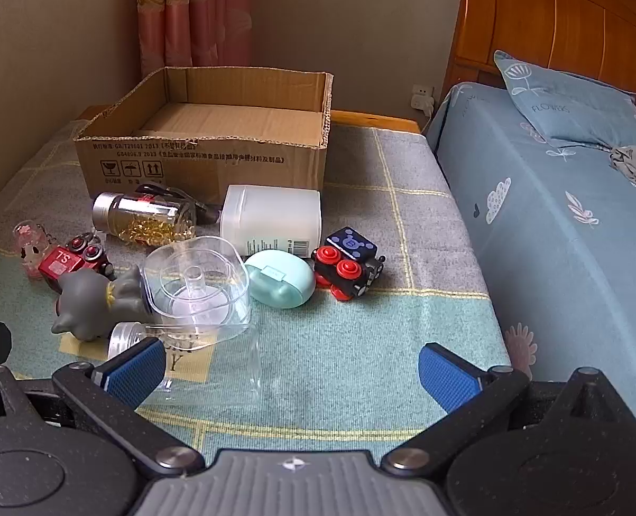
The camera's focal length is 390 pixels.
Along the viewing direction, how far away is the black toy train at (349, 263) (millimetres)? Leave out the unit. 307
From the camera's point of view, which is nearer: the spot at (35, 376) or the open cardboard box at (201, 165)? spot at (35, 376)
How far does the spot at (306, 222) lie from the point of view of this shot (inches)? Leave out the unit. 13
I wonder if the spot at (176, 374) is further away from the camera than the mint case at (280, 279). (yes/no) No
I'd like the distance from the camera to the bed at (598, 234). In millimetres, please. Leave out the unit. 631
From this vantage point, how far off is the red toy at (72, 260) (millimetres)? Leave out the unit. 279
